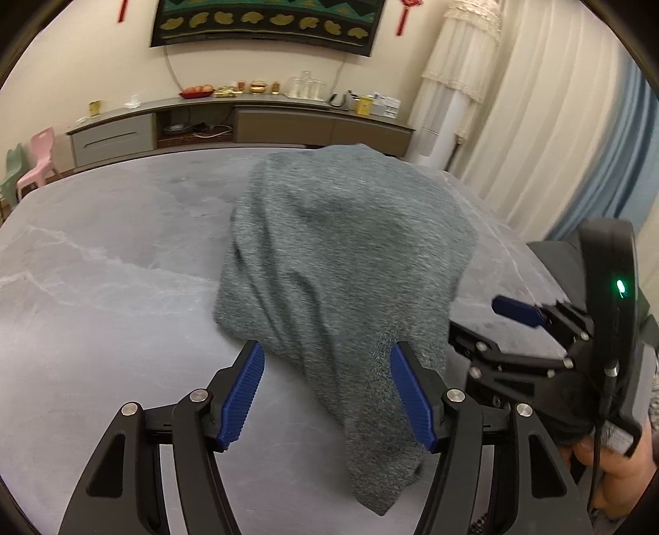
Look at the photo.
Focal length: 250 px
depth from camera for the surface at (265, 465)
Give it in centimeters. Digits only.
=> 13.9
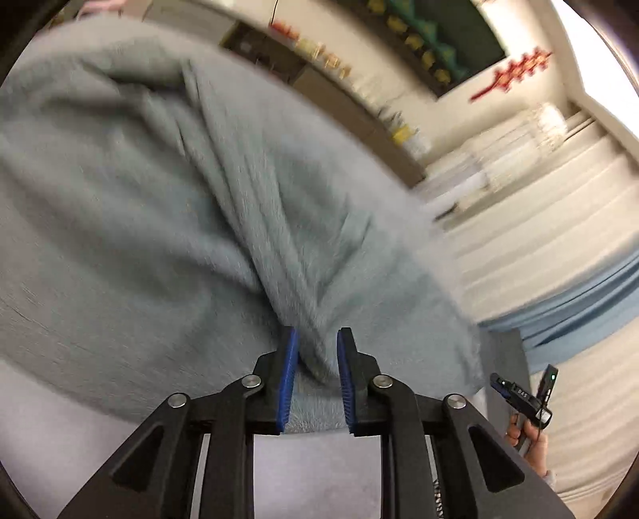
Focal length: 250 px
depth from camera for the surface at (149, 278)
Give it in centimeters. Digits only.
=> 16.2
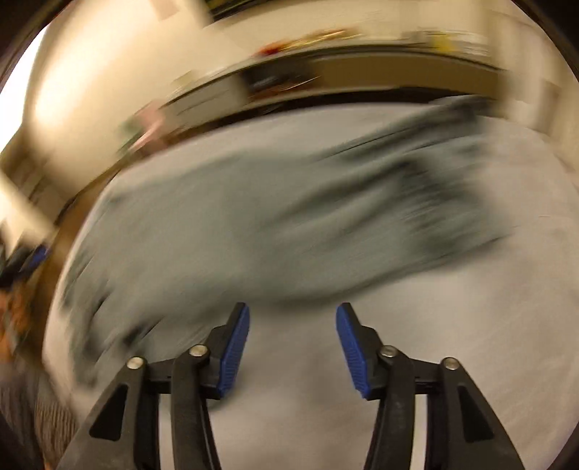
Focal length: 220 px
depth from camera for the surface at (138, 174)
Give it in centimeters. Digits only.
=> 51.8
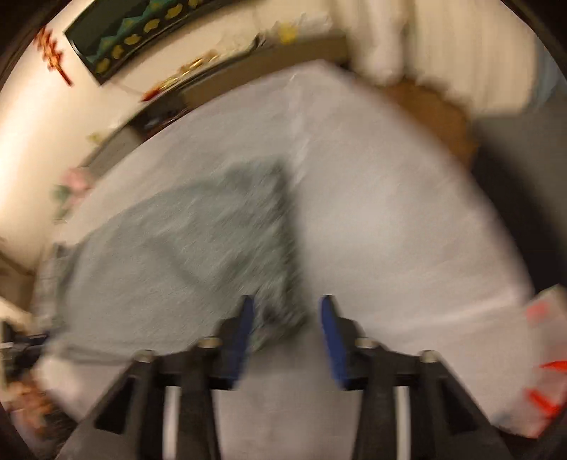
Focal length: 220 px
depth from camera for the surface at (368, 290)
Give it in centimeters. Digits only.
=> 18.0
